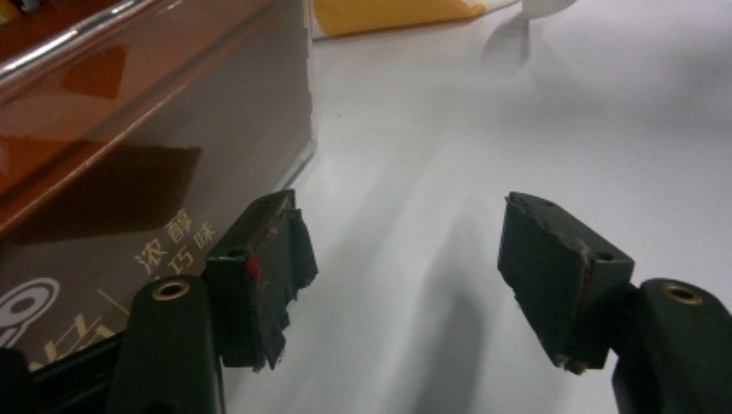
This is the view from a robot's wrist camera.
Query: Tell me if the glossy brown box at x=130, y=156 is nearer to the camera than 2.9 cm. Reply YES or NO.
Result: NO
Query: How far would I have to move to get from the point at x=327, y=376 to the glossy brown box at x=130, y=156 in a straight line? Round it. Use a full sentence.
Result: The estimated distance from the glossy brown box at x=130, y=156 to the point at x=327, y=376 is 7 cm.
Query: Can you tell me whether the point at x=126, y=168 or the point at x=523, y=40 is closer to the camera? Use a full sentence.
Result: In this photo, of the point at x=126, y=168 and the point at x=523, y=40, the one closer to the camera is the point at x=126, y=168.
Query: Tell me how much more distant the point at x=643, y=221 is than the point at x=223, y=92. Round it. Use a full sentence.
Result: The range offset of the point at x=643, y=221 beyond the point at x=223, y=92 is 5 cm.
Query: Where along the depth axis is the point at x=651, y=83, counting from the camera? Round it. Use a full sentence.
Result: Seen from the camera, the point at x=651, y=83 lies at a depth of 19 cm.
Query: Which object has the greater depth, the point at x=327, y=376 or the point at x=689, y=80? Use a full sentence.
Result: Of the point at x=327, y=376 and the point at x=689, y=80, the one sitting further away is the point at x=689, y=80.
